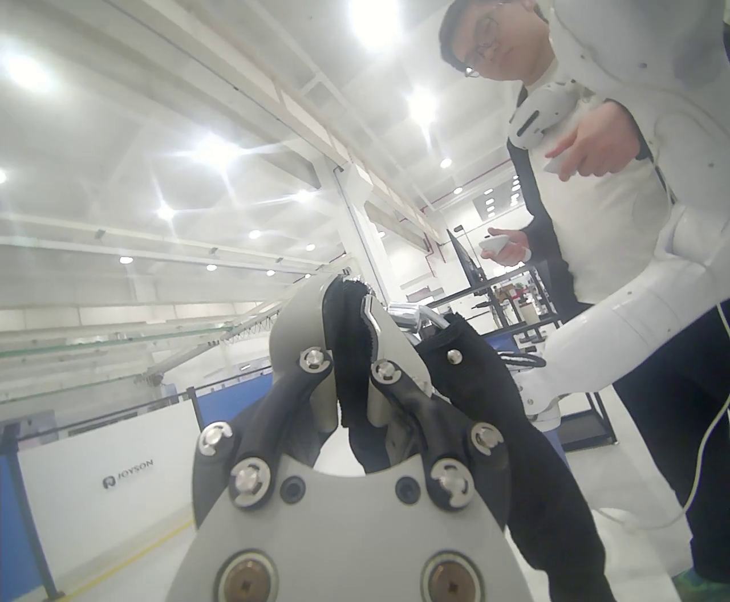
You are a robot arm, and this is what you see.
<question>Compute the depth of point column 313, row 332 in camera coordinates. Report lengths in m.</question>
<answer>Estimated at 0.111 m.</answer>
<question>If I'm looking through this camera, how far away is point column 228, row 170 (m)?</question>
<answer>Roughly 4.320 m.</answer>
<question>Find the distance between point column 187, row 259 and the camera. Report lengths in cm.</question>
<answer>Estimated at 437.6 cm.</answer>
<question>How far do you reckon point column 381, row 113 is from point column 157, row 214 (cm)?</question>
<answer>My estimate is 421.8 cm.</answer>
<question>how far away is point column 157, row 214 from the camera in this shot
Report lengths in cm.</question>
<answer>Somewhere near 402.8 cm.</answer>
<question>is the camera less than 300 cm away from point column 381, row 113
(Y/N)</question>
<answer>N.</answer>
